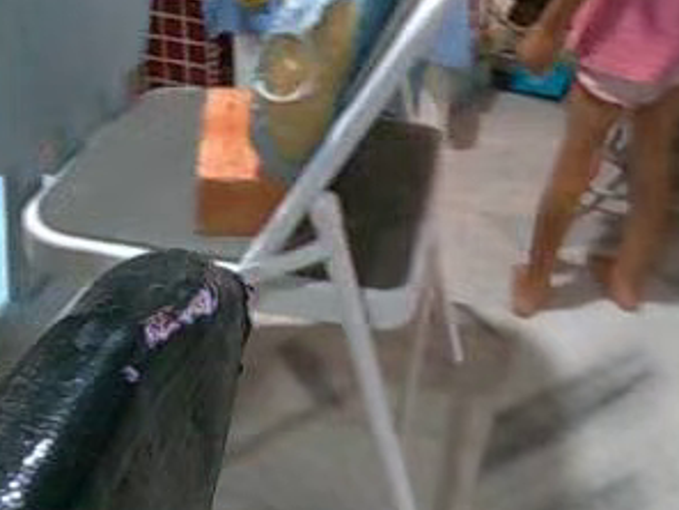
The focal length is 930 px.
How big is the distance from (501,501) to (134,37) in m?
0.70

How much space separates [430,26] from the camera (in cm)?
69.0

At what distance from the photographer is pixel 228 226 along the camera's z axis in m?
0.88

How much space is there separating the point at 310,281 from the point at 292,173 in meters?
0.10

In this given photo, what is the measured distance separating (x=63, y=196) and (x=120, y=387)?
0.90 meters

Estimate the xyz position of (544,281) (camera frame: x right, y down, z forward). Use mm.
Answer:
(327, 42, 1464)

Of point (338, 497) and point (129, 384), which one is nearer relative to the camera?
point (129, 384)

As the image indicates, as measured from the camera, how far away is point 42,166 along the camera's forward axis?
0.96 metres

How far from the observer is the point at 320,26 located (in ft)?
2.34

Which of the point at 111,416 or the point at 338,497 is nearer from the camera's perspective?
the point at 111,416

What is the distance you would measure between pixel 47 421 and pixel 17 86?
86.1 cm

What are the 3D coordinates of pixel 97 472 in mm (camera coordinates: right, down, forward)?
(-16, 15, 67)

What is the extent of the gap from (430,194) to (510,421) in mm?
428

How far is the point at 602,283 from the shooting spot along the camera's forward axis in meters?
1.55

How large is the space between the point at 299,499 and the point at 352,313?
0.42 m

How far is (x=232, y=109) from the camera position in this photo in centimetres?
99.1

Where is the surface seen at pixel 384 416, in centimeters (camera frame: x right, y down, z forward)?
(4.4, 15.3, 89.6)

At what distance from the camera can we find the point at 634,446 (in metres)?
1.23

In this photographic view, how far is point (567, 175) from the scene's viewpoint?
136.1 centimetres

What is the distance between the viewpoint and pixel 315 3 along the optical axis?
0.71m
